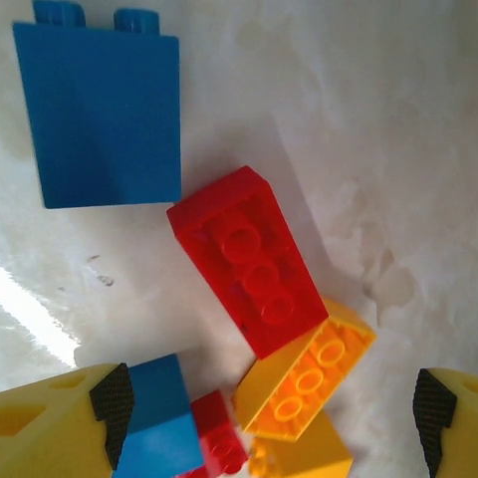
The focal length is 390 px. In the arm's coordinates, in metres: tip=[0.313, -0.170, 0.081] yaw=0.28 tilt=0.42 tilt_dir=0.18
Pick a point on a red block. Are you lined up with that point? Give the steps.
Red block: at (231, 228)
Going straight down, the gripper lands at: (221, 290)
Gap right in the image ≈ 0.004 m
Gap up in the image ≈ 0.022 m
Image right, in the arm's axes = (cos(yaw), sin(yaw)) = (cos(0.28), sin(0.28)) = (0.961, 0.276)
Image up, in the arm's axes = (-sin(yaw), cos(yaw)) = (-0.276, 0.961)
Move = gap right * image right + gap up * image up = 0.004 * (0.961, 0.276) + 0.022 * (-0.276, 0.961) = (-0.002, 0.022) m
Goal = tip + move = (0.313, -0.170) + (-0.002, 0.022) = (0.311, -0.148) m
Length of the move = sqrt((-0.002)^2 + 0.022^2) = 0.022 m
Lined up (within 0.02 m)? 0.022 >= 0.02, so no
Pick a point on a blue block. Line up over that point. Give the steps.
Blue block: at (103, 87)
Going straight down, the gripper lands at: (221, 290)
Gap right in the image ≈ -0.025 m
Gap up in the image ≈ 0.065 m
Image right, in the arm's axes = (cos(yaw), sin(yaw)) = (cos(0.28), sin(0.28)) = (0.961, 0.276)
Image up, in the arm's axes = (-sin(yaw), cos(yaw)) = (-0.276, 0.961)
Move = gap right * image right + gap up * image up = -0.025 * (0.961, 0.276) + 0.065 * (-0.276, 0.961) = (-0.042, 0.056) m
Goal = tip + move = (0.313, -0.170) + (-0.042, 0.056) = (0.271, -0.114) m
Length of the move = sqrt((-0.042)^2 + 0.056^2) = 0.070 m
Lined up to begin with (within 0.02 m)? 0.070 >= 0.02, so no
